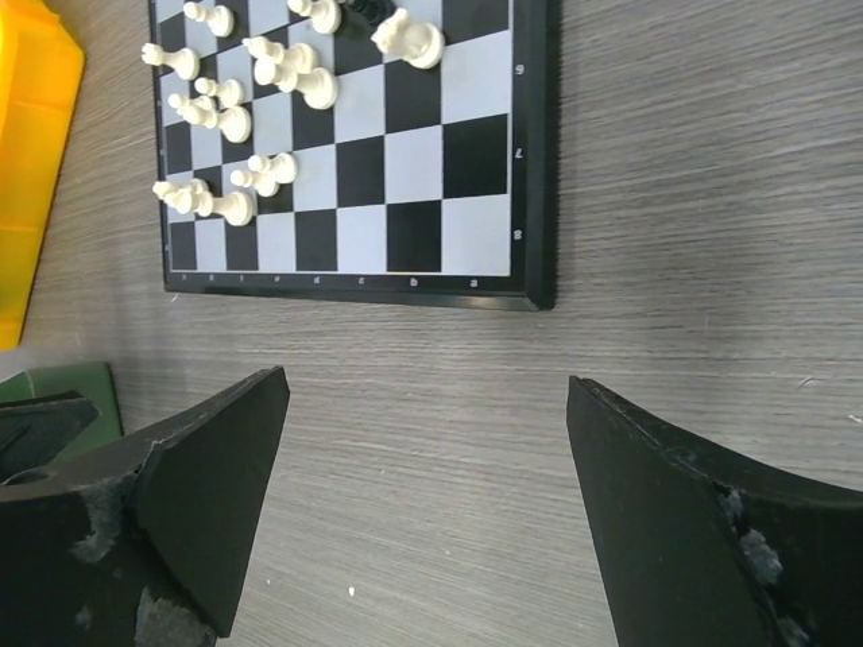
> Which half of the photo should I crop off to keep the part of the yellow tray near [41, 57], right or left?
right
> Which way, left or right, should the yellow tray near [41, 57] be pushed, as seen from the camera, to bring it to the middle of the picture?
right
